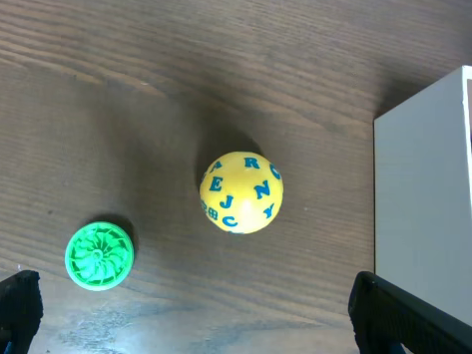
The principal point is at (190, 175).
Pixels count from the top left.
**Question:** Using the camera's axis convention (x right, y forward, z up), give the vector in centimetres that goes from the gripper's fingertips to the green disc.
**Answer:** (-6.9, 15.3, -2.7)

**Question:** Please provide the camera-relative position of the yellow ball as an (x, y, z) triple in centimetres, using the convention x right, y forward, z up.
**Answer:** (3.6, 23.2, -0.8)

